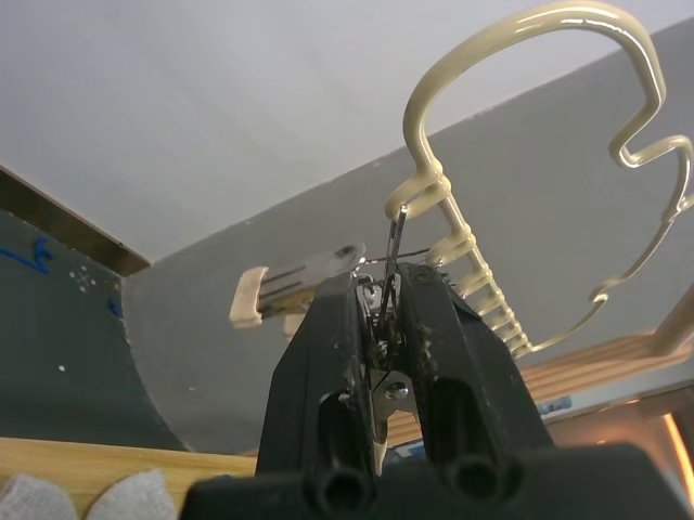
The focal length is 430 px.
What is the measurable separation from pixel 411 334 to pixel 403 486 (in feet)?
0.087

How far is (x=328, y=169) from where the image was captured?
900mm

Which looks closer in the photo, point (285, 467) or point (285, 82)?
point (285, 467)

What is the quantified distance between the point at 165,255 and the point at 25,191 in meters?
0.300

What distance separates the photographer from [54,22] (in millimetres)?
596

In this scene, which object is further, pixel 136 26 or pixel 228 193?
pixel 228 193

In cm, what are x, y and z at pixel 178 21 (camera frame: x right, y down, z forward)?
(-24.9, -35.1, 62.3)

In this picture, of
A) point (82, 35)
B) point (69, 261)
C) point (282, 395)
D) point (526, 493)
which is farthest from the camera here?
point (69, 261)

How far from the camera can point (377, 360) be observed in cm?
9.3

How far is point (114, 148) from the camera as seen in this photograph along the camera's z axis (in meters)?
0.769

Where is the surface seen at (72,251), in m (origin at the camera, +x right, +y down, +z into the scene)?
(-0.577, -0.018, 0.889)

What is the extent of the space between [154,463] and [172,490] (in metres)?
0.024

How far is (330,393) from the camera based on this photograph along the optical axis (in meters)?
0.064

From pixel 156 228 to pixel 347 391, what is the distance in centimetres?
97.3

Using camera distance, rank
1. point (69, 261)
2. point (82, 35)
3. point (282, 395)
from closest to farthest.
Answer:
point (282, 395)
point (82, 35)
point (69, 261)

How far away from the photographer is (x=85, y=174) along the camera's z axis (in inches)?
31.39

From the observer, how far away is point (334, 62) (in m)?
0.729

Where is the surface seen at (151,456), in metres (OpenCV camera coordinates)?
(-0.136, 0.136, 0.294)

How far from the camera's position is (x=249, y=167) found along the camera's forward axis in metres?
0.860

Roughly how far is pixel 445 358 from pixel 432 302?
1.5 centimetres

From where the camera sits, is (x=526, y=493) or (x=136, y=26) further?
(x=136, y=26)

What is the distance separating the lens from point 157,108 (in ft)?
2.377

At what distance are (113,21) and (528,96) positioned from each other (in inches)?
28.65
